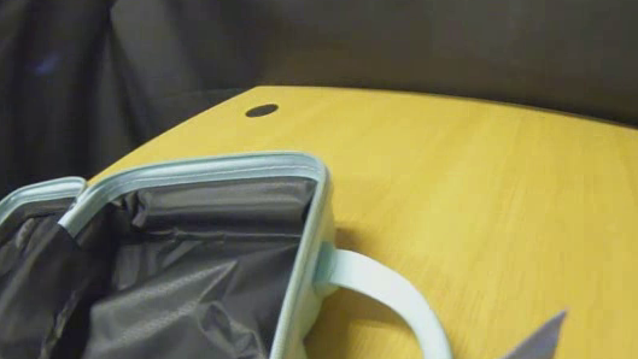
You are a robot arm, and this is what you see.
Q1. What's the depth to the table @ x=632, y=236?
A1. around 21.9 centimeters

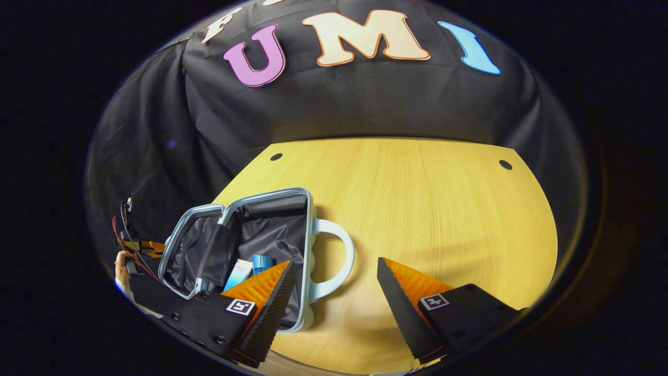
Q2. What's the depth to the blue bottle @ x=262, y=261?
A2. around 27.9 centimeters

